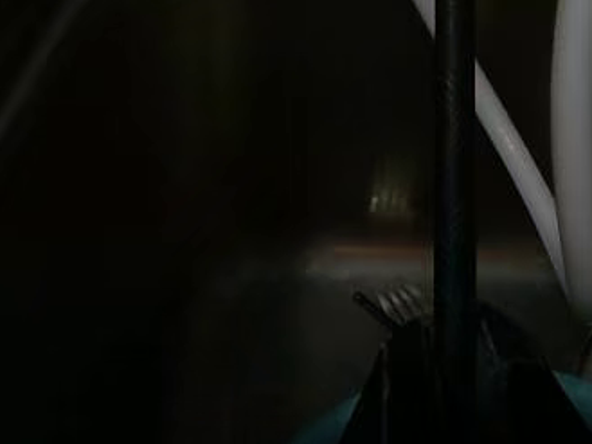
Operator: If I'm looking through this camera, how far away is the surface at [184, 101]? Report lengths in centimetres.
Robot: 27.8 centimetres
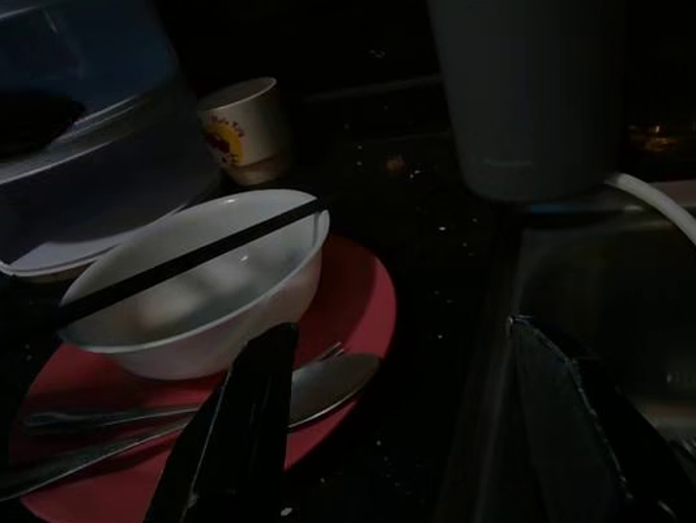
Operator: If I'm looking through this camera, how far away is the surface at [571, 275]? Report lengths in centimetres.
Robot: 35.1 centimetres
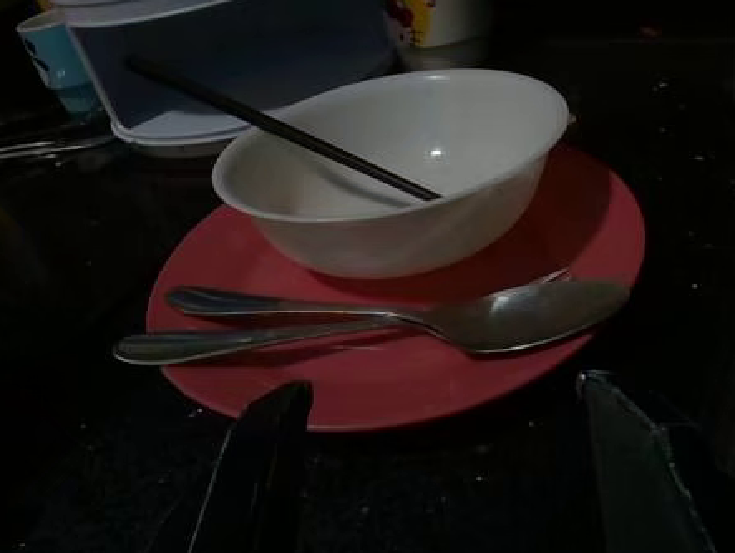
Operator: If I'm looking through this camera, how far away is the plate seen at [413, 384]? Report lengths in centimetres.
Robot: 22.7 centimetres
